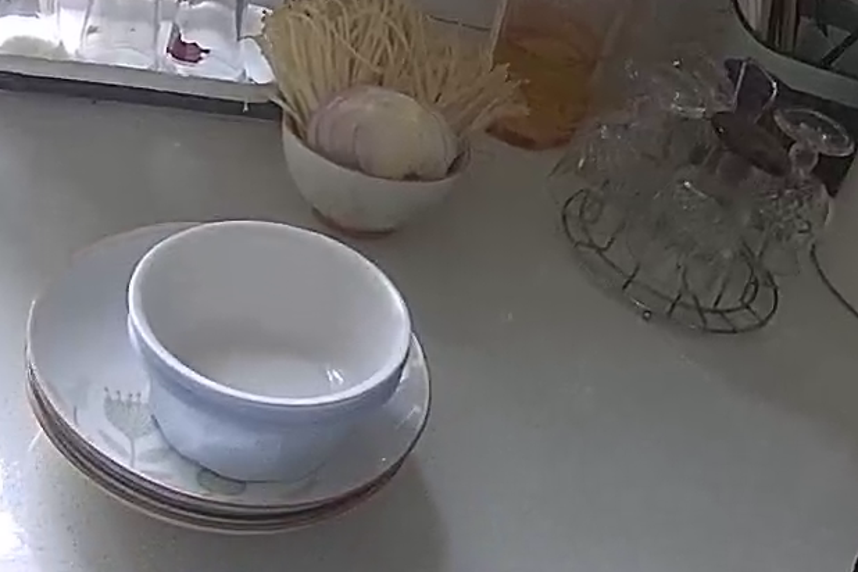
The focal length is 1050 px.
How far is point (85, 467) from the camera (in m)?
0.417
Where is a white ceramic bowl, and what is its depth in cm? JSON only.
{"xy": [265, 335], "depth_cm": 50.2}
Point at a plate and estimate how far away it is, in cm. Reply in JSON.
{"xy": [88, 385], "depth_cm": 46.0}
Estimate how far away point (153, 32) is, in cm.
74.9
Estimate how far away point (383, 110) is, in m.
0.583
